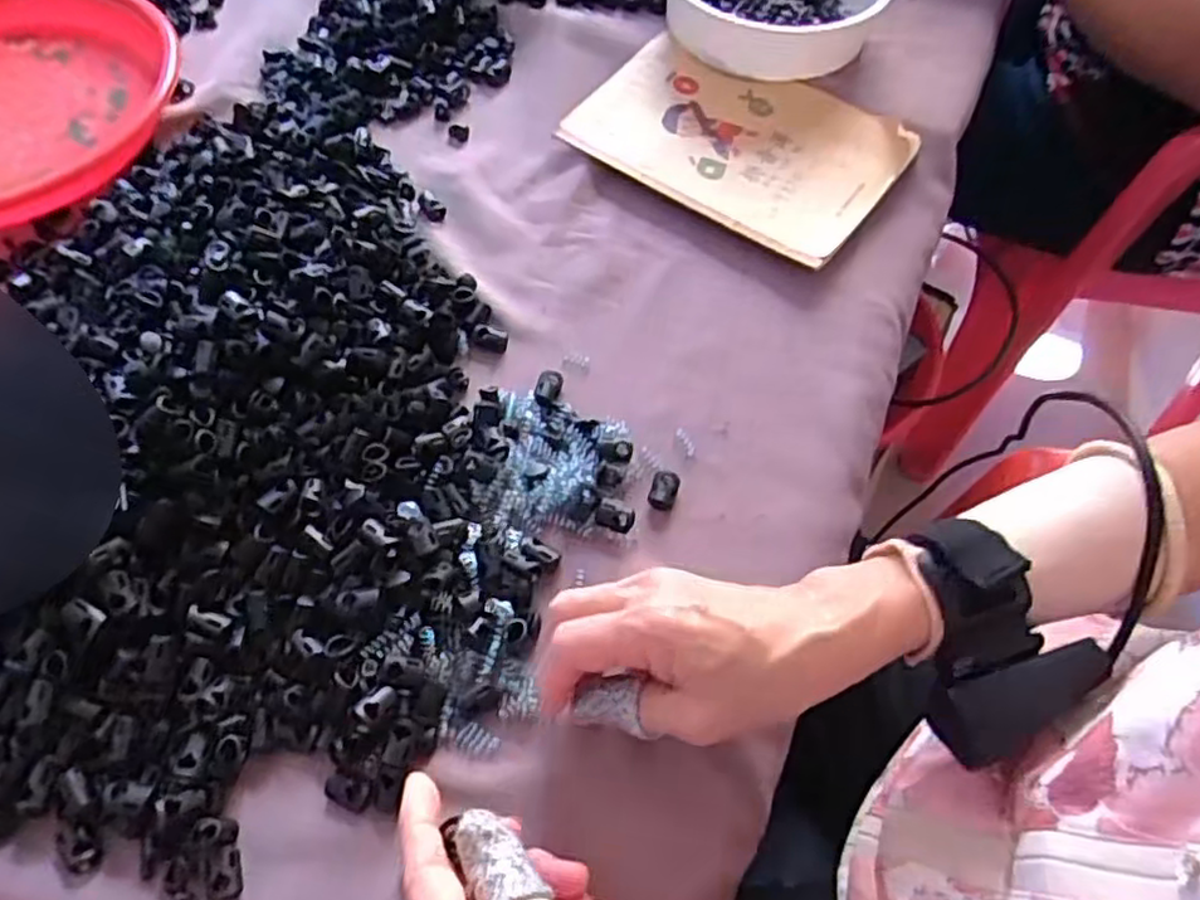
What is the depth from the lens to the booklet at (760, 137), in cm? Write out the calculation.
Opposite edges: (611, 75), (875, 208)
True span parallel to the image plane ≈ 20.3 cm
Apparent span = √((875 - 611)² + (208 - 75)²) = 296 px
Focal length ≈ 810 px
Depth = focal length × true span / apparent span = 810 × 20.3 / 296 = 55.6 cm
